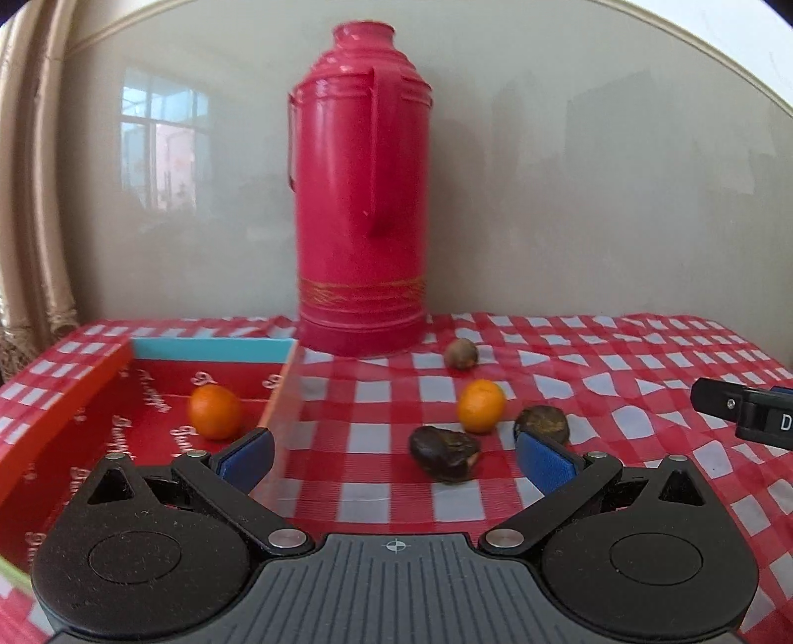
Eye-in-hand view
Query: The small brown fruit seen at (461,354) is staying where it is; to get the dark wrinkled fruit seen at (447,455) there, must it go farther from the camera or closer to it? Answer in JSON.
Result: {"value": "farther"}
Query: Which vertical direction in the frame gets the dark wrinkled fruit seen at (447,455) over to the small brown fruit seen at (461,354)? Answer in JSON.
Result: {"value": "up"}
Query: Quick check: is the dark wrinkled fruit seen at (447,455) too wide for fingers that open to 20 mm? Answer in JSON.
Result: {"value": true}
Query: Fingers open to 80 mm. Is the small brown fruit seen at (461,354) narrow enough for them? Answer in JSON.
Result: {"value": true}
